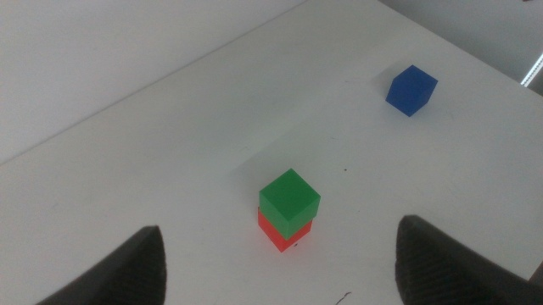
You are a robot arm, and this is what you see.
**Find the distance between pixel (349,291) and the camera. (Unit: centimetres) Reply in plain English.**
Relative to the camera, pixel (349,291) sits at a depth of 46.4 centimetres.

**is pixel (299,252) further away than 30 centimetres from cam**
Yes

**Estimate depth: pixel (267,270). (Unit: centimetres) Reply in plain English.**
The scene depth at pixel (267,270) is 48.4 centimetres.

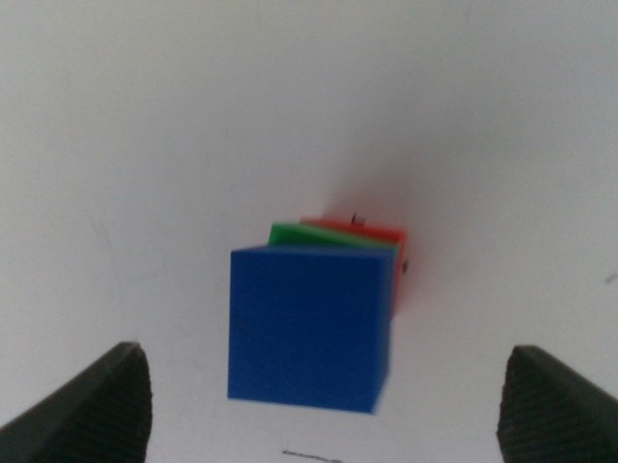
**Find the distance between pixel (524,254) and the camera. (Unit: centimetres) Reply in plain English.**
Relative to the camera, pixel (524,254) sits at a depth of 30.4 centimetres.

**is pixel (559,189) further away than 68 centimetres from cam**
No

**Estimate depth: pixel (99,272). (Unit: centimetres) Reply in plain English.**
The scene depth at pixel (99,272) is 35.3 centimetres.

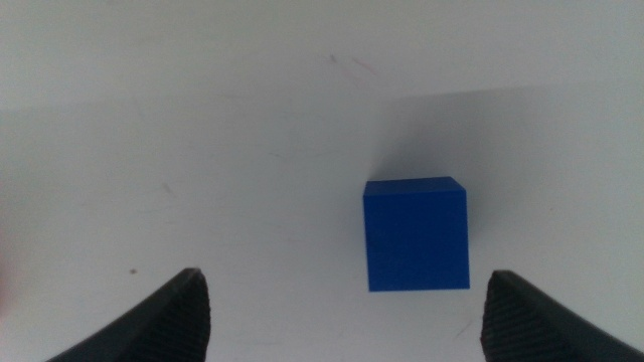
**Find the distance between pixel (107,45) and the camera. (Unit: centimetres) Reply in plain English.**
Relative to the camera, pixel (107,45) sits at a depth of 27.9 centimetres.

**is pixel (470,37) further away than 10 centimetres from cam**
Yes

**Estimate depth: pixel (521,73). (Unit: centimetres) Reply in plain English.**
The scene depth at pixel (521,73) is 25.0 centimetres.

